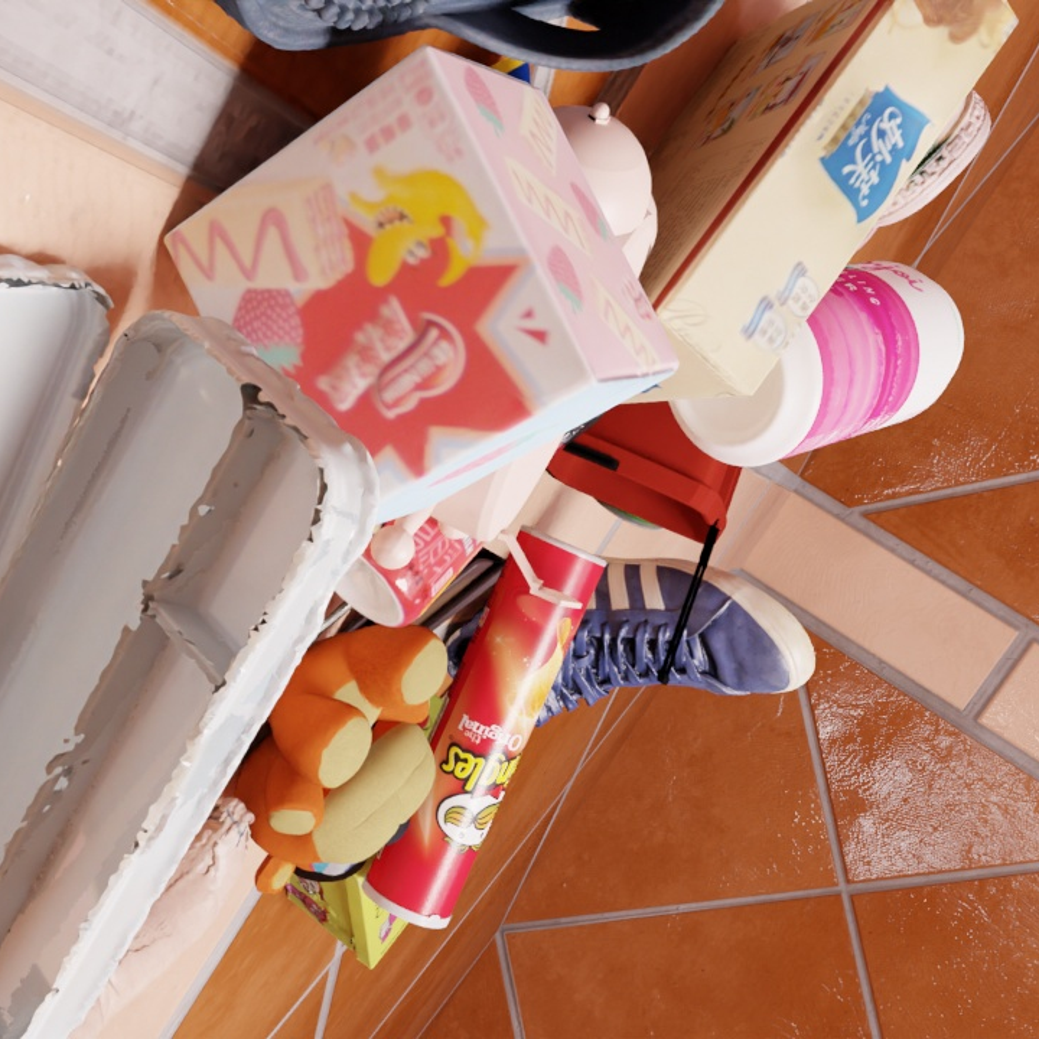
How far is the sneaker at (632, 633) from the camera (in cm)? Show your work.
Edge pixels: (448, 665), (797, 619)
Physical size across the line of sight ≈ 22.4 cm
Apparent size = √((797 − 448)² + (665 − 619)²) = 352 px
Focal length ≈ 1320 px
Depth = focal length × physical size ÷ apparent size = 1320 × 22.4 ÷ 352 = 84.0 cm
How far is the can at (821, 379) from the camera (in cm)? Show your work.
Edge pixels: (719, 461), (943, 287)
Physical size across the line of sight ≈ 14.5 cm
Apparent size = √((943 − 719)² + (461 − 287)²) = 284 px
Depth = focal length × physical size ÷ apparent size = 1320 × 14.5 ÷ 284 = 67.4 cm
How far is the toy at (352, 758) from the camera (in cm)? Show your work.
Edge pixels: (422, 626), (269, 892)
Physical size across the line of sight ≈ 15.4 cm
Apparent size = √((422 − 269)² + (892 − 626)²) = 307 px
Depth = focal length × physical size ÷ apparent size = 1320 × 15.4 ÷ 307 = 66.2 cm
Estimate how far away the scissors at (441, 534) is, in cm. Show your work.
Edge pixels: (322, 634), (577, 432)
Physical size across the line of sight ≈ 16.4 cm
Apparent size = √((577 − 322)² + (634 − 432)²) = 325 px
Depth = focal length × physical size ÷ apparent size = 1320 × 16.4 ÷ 325 = 66.6 cm
